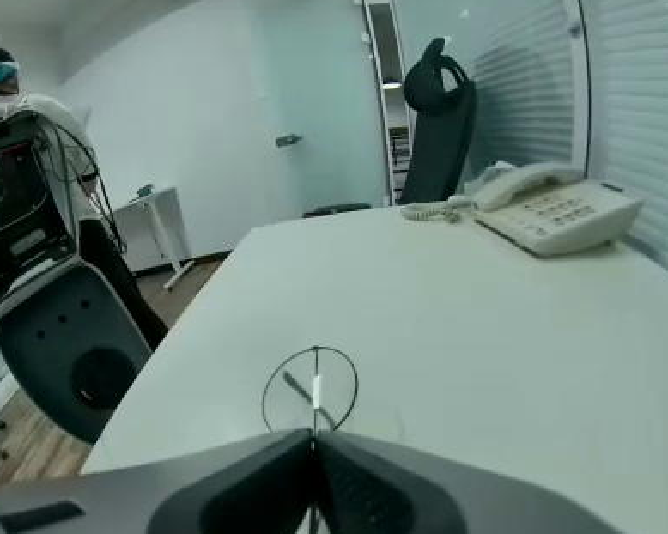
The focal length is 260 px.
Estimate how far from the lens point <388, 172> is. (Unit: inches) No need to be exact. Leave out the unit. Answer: 88
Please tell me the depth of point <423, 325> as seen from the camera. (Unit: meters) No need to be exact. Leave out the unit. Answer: 0.19
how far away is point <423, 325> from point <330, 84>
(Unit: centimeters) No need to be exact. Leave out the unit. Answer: 237
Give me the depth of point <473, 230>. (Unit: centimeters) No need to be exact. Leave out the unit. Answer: 35
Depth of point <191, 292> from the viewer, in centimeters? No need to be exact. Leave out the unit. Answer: 208
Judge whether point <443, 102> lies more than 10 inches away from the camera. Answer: Yes
